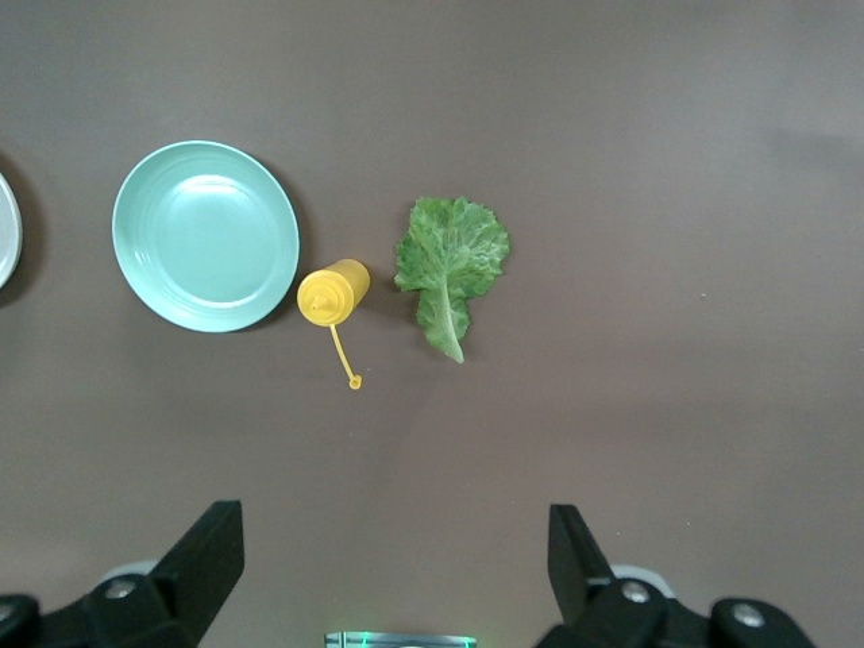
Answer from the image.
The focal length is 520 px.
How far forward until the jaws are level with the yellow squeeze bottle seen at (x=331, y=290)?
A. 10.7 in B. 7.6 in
A
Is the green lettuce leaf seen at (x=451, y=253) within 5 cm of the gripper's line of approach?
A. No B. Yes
A
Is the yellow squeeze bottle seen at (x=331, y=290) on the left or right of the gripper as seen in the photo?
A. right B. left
B
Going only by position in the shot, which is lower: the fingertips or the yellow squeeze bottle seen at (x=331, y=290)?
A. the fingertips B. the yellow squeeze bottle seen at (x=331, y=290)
A
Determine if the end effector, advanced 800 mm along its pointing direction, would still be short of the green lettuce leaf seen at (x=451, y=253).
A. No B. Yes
A
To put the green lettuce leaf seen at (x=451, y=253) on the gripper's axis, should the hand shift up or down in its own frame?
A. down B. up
B
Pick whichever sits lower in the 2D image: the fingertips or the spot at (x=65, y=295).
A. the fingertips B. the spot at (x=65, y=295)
A
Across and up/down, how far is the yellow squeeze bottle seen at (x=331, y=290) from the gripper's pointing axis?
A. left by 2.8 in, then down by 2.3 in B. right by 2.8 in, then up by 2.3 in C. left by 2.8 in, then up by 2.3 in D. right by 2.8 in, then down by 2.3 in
C
